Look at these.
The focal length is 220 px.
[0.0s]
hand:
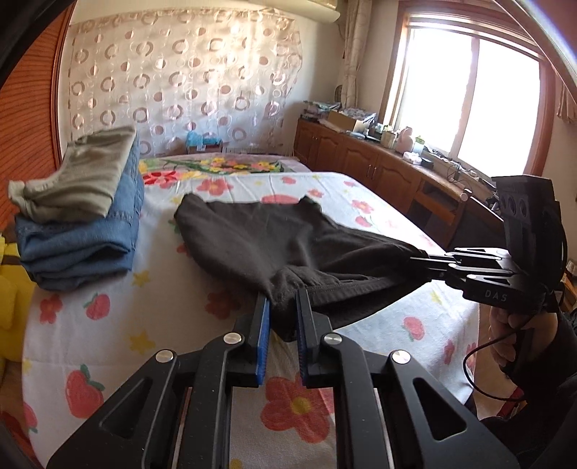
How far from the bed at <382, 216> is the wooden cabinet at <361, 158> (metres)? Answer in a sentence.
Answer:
A straight line from the wooden cabinet at <361, 158> to the bed at <382, 216> would be 1.37 m long.
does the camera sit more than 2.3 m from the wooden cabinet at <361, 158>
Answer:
no
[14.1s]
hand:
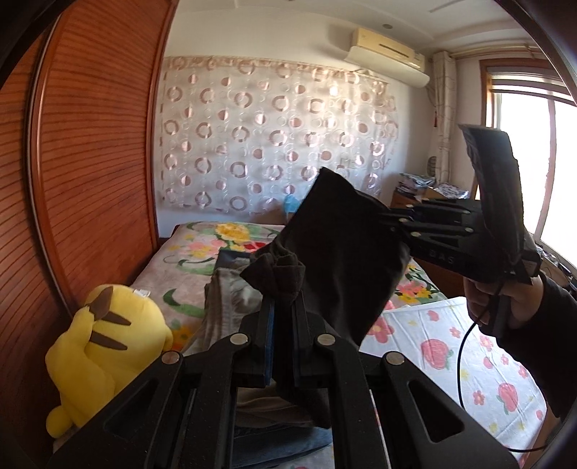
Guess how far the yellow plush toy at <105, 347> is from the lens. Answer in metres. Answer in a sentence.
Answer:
From the lens, the yellow plush toy at <105, 347> is about 0.29 m away.
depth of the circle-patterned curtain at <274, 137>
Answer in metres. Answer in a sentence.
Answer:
Along the camera's viewing axis, the circle-patterned curtain at <274, 137> is 1.72 m out.
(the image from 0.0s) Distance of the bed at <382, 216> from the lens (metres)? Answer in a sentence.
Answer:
The depth of the bed at <382, 216> is 0.42 m.
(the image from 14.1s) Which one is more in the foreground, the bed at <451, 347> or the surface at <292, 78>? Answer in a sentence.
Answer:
In the comparison between the bed at <451, 347> and the surface at <292, 78>, the closer to the camera is the bed at <451, 347>.
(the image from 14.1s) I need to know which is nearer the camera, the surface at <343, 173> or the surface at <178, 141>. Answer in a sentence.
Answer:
Comparing how far the surface at <343, 173> and the surface at <178, 141> are from the camera, the nearer is the surface at <178, 141>.
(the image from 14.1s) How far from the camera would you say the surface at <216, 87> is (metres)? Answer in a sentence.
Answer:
The range from the camera to the surface at <216, 87> is 1.46 m.
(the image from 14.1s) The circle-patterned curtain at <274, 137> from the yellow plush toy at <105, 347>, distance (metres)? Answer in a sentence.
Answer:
The real-world distance between the circle-patterned curtain at <274, 137> and the yellow plush toy at <105, 347> is approximately 1.81 m.
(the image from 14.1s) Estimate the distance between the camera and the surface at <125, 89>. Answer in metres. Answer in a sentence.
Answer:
As far as I can tell, the surface at <125, 89> is 0.47 m from the camera.
